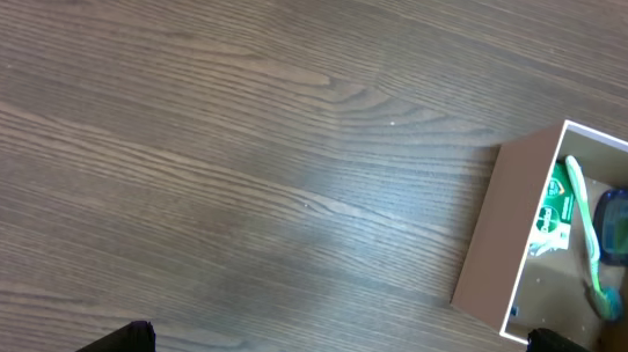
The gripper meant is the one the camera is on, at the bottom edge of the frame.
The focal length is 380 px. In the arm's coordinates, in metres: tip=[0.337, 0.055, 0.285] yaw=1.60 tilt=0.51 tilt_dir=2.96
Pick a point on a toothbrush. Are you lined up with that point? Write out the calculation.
Toothbrush: pixel (608, 300)
Where the gripper would land: (308, 253)
Offset right in the image ≈ 0.320 m
Offset up in the image ≈ -0.049 m
Image right, in the arm's axes = (cos(yaw), sin(yaw)) = (cos(1.60), sin(1.60)) = (-0.029, 1.000)
Image up, in the arm's axes = (-sin(yaw), cos(yaw)) = (-1.000, -0.029)
Move = offset right × image right + offset up × image up = 0.320 × (-0.029, 1.000) + (-0.049) × (-1.000, -0.029) = (0.040, 0.321) m
Goal = tip + move = (0.337, 0.055) + (0.040, 0.321) = (0.377, 0.376) m
Length of the move = √(0.040² + 0.321²) = 0.323 m
Lined up (within 0.02 m)? 0.323 ≥ 0.02, so no
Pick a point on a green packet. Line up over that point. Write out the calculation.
Green packet: pixel (552, 229)
Where the gripper would land: (308, 253)
Offset right in the image ≈ 0.247 m
Offset up in the image ≈ 0.027 m
Image right, in the arm's axes = (cos(yaw), sin(yaw)) = (cos(1.60), sin(1.60)) = (-0.029, 1.000)
Image up, in the arm's axes = (-sin(yaw), cos(yaw)) = (-1.000, -0.029)
Move = offset right × image right + offset up × image up = 0.247 × (-0.029, 1.000) + 0.027 × (-1.000, -0.029) = (-0.034, 0.246) m
Goal = tip + move = (0.337, 0.055) + (-0.034, 0.246) = (0.303, 0.301) m
Length of the move = √((-0.034)² + 0.246²) = 0.248 m
Lined up to begin with (within 0.02 m)? 0.248 ≥ 0.02, so no
